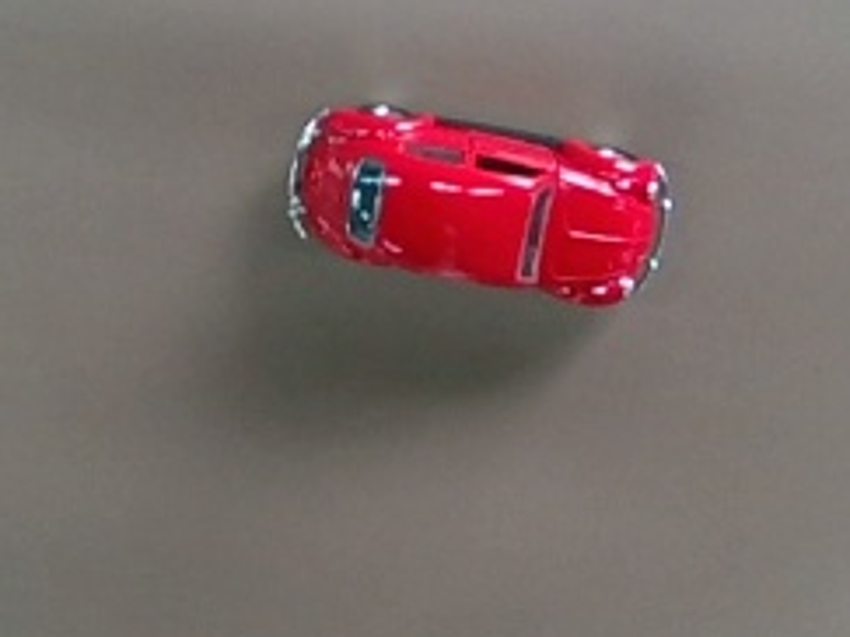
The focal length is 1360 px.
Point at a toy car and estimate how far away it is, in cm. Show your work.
Position in the image: (407, 190)
Opposite edges: (293, 169), (661, 237)
Size in the image = sqrt((661 - 293)^2 + (237 - 169)^2) = 374 px
Real size ≈ 10.9 cm
Depth = focal length * real size / size in the image = 1360 * 10.9 / 374 = 39.6 cm
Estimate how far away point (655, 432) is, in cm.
43.6
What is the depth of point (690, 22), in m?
0.401
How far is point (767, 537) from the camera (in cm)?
44.4
